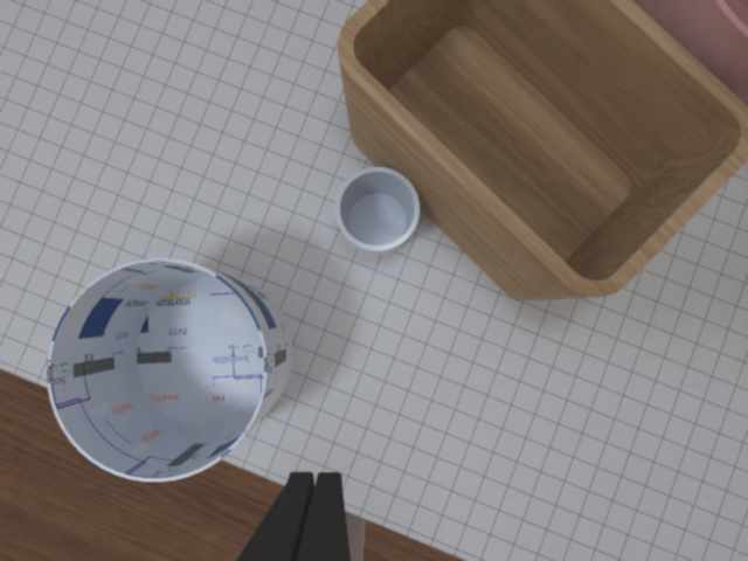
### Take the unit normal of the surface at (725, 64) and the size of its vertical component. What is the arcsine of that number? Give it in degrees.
1

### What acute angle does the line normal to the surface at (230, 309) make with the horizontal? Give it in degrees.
90

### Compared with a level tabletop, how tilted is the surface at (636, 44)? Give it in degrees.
90

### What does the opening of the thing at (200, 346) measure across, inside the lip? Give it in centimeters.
11.4

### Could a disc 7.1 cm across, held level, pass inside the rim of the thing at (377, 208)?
no

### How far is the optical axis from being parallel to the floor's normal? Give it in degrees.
3

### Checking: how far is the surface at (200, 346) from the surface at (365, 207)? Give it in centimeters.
15.3

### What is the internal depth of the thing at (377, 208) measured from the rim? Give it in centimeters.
4.5

